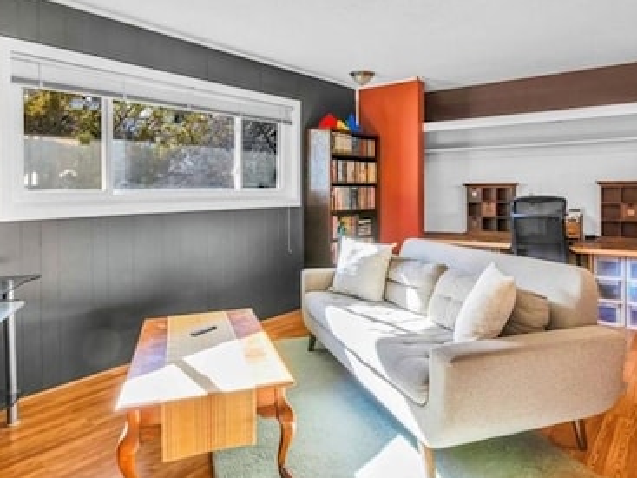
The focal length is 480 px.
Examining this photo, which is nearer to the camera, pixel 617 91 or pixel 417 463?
pixel 417 463

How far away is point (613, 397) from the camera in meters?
2.11

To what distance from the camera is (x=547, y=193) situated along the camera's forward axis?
15.5 feet

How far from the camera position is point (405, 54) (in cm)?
390

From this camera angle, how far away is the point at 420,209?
4860 millimetres

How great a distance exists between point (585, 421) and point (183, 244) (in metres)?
2.81

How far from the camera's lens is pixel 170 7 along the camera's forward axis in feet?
9.75

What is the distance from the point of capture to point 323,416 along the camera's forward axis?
2602mm

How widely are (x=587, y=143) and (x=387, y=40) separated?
7.73 ft

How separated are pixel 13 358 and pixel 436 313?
2.24 meters

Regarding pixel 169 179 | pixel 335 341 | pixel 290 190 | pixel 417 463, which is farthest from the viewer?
pixel 290 190

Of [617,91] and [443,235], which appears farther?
[443,235]

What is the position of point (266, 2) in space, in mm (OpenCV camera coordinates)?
(-310, -1444, 2845)

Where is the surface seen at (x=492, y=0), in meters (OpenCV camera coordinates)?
(1.06, -1.44, 2.74)

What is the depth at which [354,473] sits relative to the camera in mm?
2103

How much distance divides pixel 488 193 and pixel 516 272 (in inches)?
108

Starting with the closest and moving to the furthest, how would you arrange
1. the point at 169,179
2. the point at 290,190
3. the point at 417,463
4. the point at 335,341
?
the point at 417,463 → the point at 335,341 → the point at 169,179 → the point at 290,190

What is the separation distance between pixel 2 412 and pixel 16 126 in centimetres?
156

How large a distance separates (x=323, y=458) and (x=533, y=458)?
3.02ft

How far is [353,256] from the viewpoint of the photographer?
3420 millimetres

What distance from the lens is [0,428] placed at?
8.58 ft

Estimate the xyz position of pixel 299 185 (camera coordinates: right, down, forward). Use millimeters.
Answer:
(-166, -527, 4577)

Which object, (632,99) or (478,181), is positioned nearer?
(632,99)
